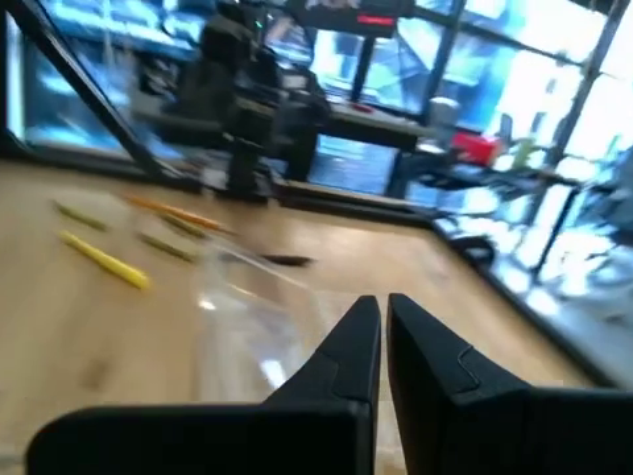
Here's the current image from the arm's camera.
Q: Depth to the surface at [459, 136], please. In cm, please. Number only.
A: 275.9
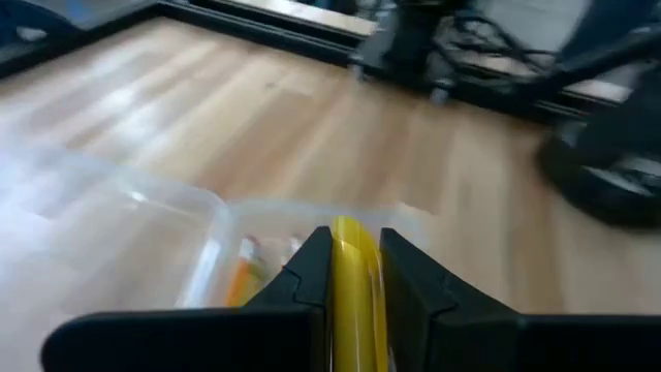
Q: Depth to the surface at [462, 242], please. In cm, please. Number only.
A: 26.0
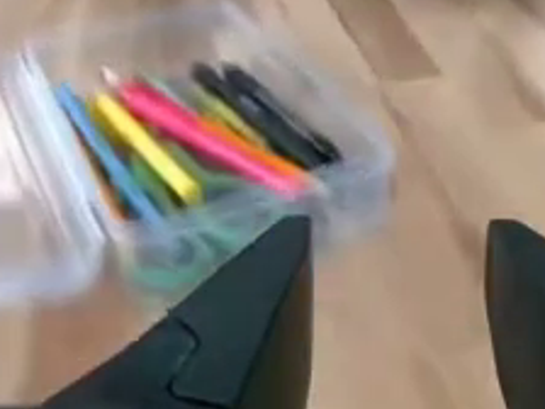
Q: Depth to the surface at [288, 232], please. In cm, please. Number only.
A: 10.1
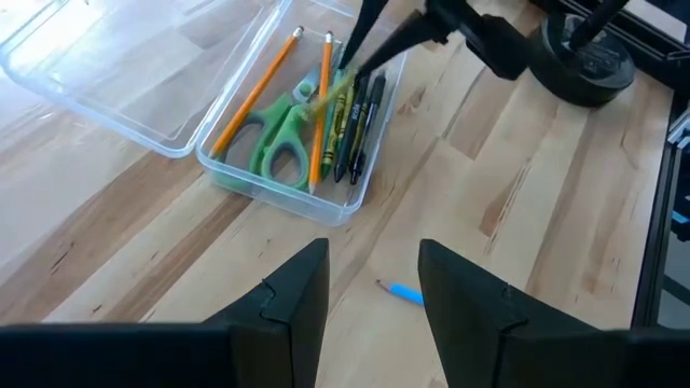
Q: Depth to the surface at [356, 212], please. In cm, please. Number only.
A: 28.8
